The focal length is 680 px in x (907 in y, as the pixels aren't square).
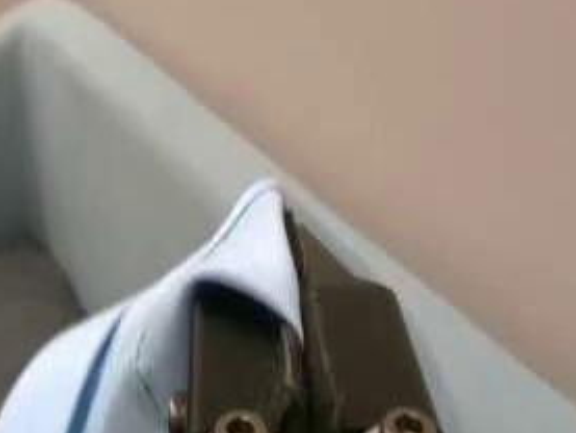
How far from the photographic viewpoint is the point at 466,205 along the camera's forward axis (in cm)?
74.5

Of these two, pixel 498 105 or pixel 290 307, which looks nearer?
pixel 290 307

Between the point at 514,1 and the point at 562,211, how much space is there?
152 millimetres

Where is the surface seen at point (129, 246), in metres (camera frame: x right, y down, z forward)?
(-0.258, 0.037, 1.081)

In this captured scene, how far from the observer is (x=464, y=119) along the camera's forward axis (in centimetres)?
72.6

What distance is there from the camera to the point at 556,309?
2.261ft

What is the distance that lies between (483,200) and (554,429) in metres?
0.194

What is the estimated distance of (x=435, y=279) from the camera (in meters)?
0.798

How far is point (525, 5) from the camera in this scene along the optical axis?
650mm

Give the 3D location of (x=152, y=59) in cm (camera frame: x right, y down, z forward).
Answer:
(-24.2, -20.8, 119.5)

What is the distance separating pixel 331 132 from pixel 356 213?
0.084m

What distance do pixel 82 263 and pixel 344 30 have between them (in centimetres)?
65.7

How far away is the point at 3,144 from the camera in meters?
1.313

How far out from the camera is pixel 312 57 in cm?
88.2

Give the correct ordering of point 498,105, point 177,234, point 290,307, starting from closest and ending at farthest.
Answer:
point 290,307 < point 498,105 < point 177,234

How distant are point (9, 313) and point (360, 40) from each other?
0.755m

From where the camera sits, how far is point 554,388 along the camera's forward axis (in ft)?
2.315

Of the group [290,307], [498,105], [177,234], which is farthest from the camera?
[177,234]

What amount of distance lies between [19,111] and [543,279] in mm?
1023

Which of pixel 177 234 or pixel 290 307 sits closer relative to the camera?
pixel 290 307

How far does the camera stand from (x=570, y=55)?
2.060ft

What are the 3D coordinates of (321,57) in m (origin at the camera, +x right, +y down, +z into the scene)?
(0.039, -0.148, 0.868)
